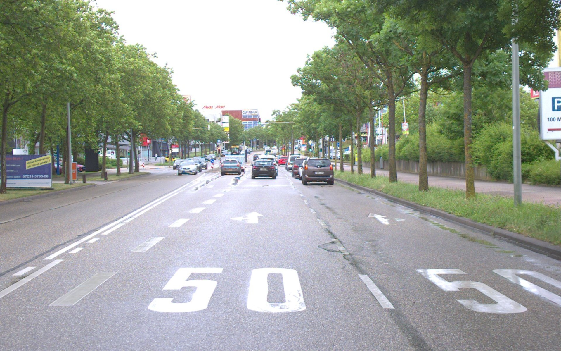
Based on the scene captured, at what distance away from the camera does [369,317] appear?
31.4 feet

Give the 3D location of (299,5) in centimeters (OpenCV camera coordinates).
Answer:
(91, -731, 4417)

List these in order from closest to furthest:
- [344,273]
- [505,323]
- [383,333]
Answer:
[383,333]
[505,323]
[344,273]

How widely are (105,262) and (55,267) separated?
0.87 meters

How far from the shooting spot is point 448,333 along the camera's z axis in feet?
29.0

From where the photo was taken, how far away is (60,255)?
50.7ft

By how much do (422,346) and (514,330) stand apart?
1244 mm

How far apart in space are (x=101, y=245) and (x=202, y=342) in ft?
31.2

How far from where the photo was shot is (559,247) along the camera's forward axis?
16151 millimetres

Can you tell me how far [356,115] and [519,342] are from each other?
5995cm

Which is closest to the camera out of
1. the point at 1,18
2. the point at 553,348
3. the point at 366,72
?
the point at 553,348

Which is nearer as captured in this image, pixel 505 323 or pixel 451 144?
pixel 505 323

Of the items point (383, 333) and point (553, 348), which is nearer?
point (553, 348)

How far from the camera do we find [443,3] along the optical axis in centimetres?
1784

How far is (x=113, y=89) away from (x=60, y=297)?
168 ft

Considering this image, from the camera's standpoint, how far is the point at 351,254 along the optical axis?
52.4 ft

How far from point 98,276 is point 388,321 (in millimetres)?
4712

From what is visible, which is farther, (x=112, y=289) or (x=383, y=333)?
(x=112, y=289)

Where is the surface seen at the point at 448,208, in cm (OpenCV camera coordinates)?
(461, 100, 2722)

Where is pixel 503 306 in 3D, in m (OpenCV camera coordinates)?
(2.31, 1.38, 10.28)

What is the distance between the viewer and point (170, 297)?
10.8 m

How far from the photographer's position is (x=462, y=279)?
1267cm

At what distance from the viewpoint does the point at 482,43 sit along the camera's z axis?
2686 cm
